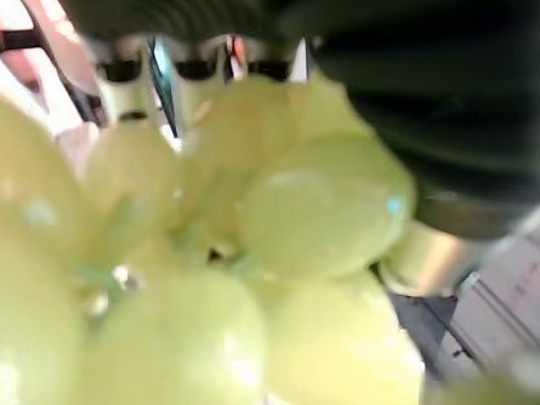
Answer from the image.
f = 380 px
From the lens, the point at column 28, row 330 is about 6.1 centimeters away.
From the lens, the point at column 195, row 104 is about 11.1 centimeters away.
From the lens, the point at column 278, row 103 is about 9.0 centimeters away.
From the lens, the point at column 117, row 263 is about 7.7 centimeters away.
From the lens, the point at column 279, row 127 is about 8.8 centimeters away.
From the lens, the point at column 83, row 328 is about 6.8 centimeters away.
